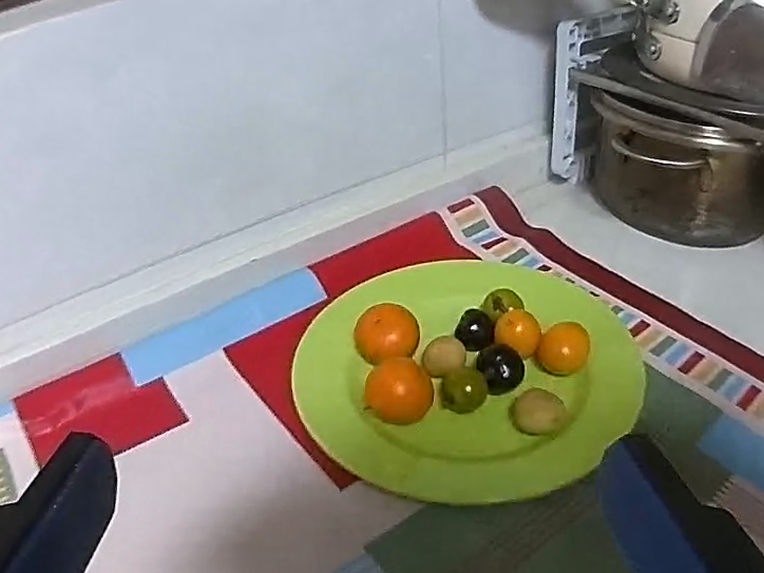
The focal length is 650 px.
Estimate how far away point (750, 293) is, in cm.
45.5
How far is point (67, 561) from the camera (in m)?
0.086
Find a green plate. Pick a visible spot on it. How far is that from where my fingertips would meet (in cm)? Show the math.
Where the fingertips would meet: pixel (357, 430), depth ≈ 13.1 cm
Green plate: pixel (450, 457), depth ≈ 35.1 cm
Ahead = object depth − fingertip depth = 35.1 − 13.1 = 22.0 cm
Right of the fingertips ≈ 5.2 cm
Down from the fingertips ≈ 7.5 cm
Distance = √(ahead² + right² + down²) = √(22.0² + 5.2² + 7.5²) = 23.8 cm
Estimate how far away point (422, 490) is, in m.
0.319
